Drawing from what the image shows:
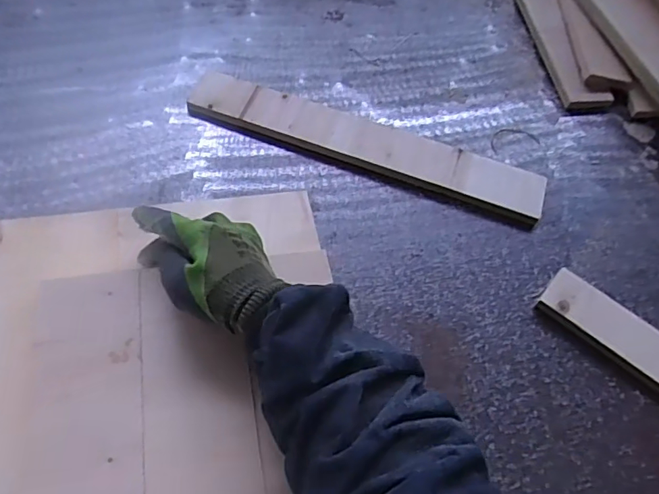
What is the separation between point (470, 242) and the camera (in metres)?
0.596

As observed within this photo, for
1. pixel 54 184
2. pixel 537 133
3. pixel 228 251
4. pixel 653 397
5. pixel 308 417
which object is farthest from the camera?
pixel 537 133

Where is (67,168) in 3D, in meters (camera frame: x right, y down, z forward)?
(-0.302, -0.091, 0.583)

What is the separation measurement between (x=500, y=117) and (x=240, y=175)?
0.365m

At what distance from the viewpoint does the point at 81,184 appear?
1.883ft

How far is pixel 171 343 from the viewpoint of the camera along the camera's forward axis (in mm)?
449

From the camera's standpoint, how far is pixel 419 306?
1.768 ft

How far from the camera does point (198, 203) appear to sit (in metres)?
0.567

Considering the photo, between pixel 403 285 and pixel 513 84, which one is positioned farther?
pixel 513 84

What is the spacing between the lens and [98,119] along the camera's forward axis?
0.627 metres

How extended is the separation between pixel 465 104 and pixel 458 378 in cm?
39.7

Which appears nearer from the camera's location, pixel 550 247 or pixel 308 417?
pixel 308 417

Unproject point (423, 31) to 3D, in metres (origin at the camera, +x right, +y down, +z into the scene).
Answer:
(0.141, -0.326, 0.806)

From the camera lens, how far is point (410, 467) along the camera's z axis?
0.322 metres

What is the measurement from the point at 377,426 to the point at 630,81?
0.699m

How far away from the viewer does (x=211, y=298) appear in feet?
1.328

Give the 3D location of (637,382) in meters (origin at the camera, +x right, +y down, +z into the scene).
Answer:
(0.294, 0.130, 0.527)

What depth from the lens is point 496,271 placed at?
0.580 meters

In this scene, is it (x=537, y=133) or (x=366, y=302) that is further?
(x=537, y=133)

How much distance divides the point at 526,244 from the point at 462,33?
388 mm

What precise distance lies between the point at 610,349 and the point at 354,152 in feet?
1.118

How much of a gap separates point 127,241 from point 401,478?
352mm

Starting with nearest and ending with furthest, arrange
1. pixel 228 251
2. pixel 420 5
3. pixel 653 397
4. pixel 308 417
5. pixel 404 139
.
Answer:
pixel 308 417
pixel 228 251
pixel 653 397
pixel 404 139
pixel 420 5
